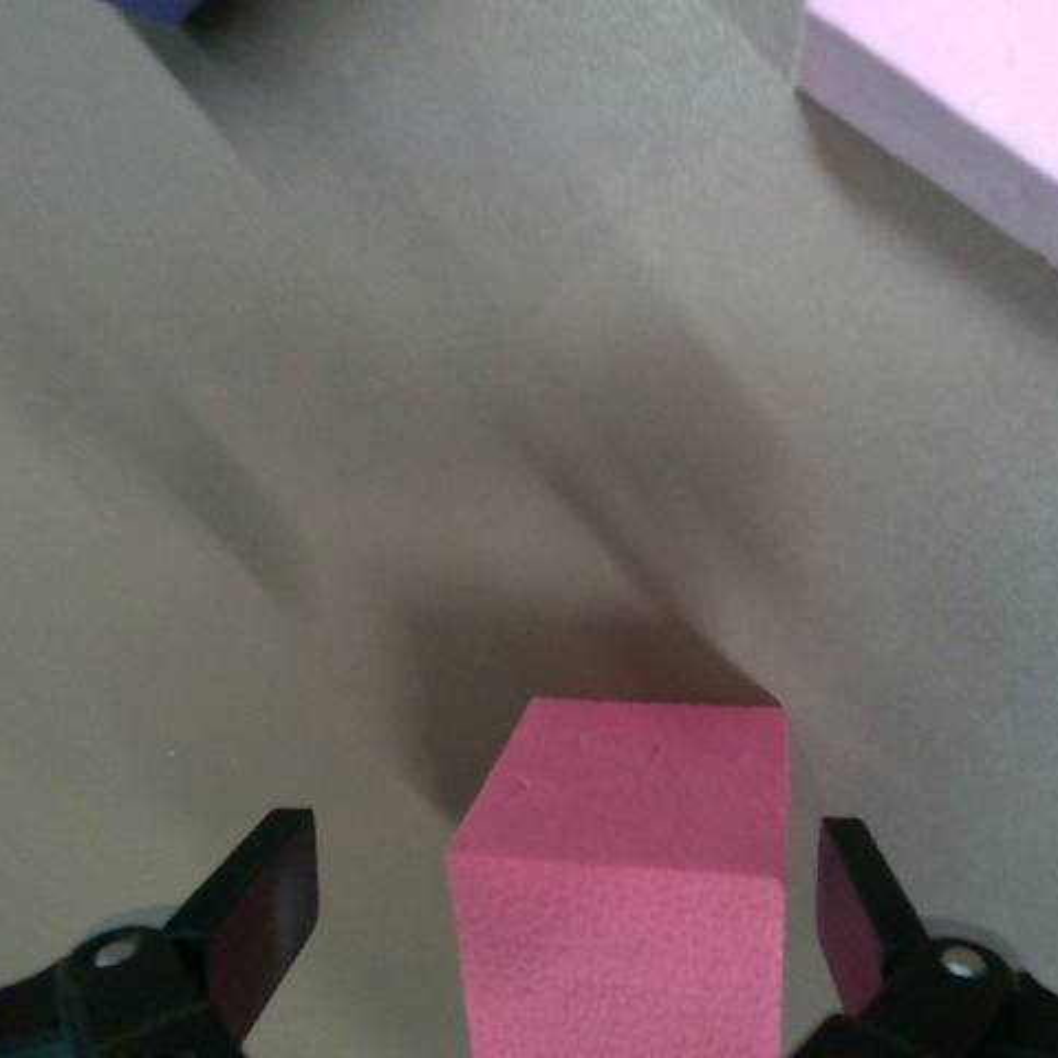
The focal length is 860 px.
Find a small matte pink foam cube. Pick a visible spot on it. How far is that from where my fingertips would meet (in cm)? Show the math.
Where the fingertips would meet: pixel (568, 861), depth ≈ 16.4 cm
Small matte pink foam cube: pixel (618, 854), depth ≈ 15.0 cm
Ahead = object depth − fingertip depth = 15.0 − 16.4 = -1.4 cm
Right of the fingertips ≈ 1.0 cm
Down from the fingertips ≈ -0.7 cm
Distance = √(ahead² + right² + down²) = √((-1.4)² + 1.0² + (-0.7)²) = 1.9 cm
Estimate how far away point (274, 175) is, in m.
0.174
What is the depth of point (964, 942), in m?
0.118
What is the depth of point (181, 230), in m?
0.181
